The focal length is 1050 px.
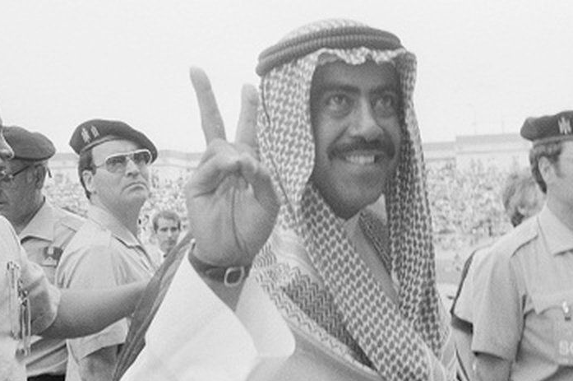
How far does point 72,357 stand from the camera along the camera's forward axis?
10.6 feet

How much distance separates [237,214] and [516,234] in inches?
84.0

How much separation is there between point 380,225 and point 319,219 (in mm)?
179

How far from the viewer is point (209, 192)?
1208 millimetres

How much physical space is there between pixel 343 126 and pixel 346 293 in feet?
0.77

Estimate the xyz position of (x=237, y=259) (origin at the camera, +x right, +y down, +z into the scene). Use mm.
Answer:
(-57, 80, 1233)

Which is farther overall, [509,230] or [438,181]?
[509,230]

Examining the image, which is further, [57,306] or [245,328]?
[57,306]

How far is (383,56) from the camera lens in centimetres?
151

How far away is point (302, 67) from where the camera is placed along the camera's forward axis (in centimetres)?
147

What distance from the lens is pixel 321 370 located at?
1.38 meters

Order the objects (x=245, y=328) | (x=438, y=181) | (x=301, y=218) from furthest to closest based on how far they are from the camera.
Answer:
1. (x=438, y=181)
2. (x=301, y=218)
3. (x=245, y=328)

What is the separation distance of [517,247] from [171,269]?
176 centimetres

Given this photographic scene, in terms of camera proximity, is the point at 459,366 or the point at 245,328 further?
the point at 459,366

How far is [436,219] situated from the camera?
3.03 m

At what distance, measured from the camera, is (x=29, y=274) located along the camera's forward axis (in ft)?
7.85

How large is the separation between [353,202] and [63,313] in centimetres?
116

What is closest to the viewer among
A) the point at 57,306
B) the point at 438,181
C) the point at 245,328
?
the point at 245,328

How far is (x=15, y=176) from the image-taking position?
3762mm

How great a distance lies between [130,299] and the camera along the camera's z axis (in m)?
2.32

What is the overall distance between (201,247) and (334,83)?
0.39 metres

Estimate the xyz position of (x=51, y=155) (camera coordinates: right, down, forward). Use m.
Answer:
(-0.82, -0.12, 3.66)

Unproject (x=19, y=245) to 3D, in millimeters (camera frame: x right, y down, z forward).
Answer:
(-637, 131, 2508)
